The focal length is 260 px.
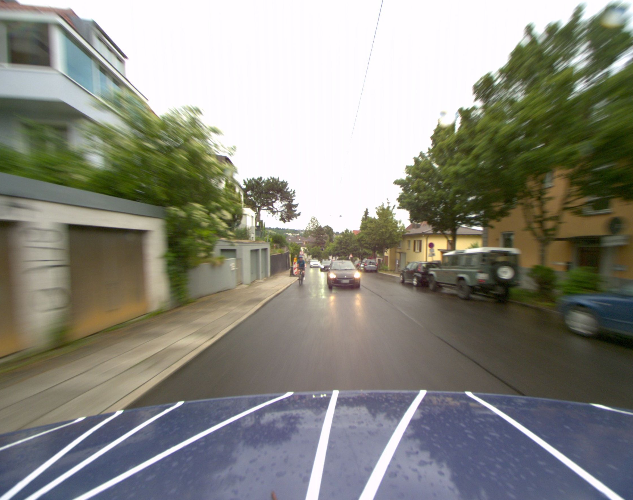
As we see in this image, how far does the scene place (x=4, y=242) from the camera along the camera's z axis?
13.7 feet

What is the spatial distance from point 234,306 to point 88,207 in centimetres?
473

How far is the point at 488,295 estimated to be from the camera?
927 centimetres

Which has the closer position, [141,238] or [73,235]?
[73,235]

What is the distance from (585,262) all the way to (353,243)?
48030mm

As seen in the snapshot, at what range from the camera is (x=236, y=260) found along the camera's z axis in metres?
13.9

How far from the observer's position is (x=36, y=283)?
176 inches

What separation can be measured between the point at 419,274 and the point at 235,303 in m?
10.0

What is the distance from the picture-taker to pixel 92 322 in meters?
5.54

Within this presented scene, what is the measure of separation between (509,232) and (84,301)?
19382 mm

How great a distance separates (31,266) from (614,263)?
16970mm

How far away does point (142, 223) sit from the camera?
683 cm

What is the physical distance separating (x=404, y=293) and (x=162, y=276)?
10.0m

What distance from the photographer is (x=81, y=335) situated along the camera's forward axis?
17.3 feet

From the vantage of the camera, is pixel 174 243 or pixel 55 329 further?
pixel 174 243

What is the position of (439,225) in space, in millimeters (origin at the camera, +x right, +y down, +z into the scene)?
(8317, -1634, 16740)

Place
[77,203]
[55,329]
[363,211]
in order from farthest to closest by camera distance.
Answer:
[363,211], [77,203], [55,329]

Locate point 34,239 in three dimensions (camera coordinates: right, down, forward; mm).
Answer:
(-4396, -153, 4465)

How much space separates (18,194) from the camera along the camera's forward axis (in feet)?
13.8

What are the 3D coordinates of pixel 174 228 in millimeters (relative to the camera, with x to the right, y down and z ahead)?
(-4235, -634, 8259)

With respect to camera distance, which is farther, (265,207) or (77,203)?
(265,207)

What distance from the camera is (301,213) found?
40917 mm

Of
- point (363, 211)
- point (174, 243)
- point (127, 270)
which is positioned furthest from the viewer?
point (363, 211)
